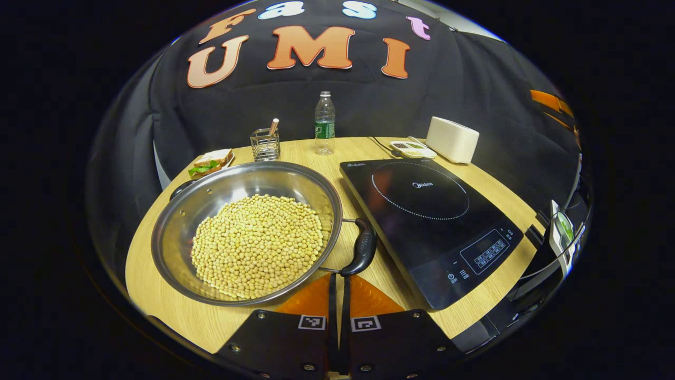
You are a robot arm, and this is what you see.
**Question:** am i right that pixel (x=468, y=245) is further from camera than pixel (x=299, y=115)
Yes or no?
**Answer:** No.

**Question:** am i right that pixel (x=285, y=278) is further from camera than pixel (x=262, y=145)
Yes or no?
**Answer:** No.

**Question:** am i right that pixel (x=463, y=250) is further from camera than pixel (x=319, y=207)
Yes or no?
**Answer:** No.

